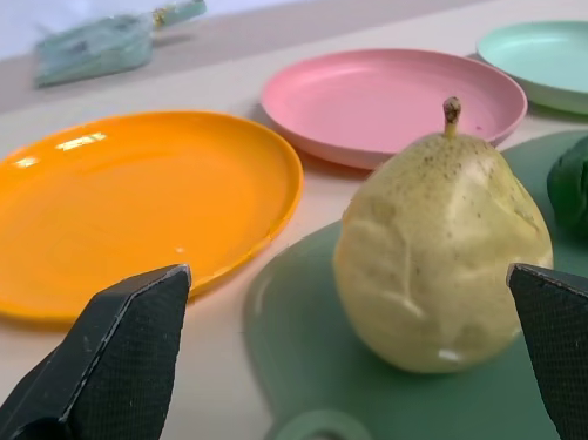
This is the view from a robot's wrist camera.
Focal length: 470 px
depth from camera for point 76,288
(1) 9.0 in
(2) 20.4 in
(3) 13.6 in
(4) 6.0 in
1
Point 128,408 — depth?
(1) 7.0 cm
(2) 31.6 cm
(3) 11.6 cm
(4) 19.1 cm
1
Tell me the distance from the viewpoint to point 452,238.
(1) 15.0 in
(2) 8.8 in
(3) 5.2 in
3
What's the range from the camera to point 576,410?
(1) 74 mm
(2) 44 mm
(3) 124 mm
1
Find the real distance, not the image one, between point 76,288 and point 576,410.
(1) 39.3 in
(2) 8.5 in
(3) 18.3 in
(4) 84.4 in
2
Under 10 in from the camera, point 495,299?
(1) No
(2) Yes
2
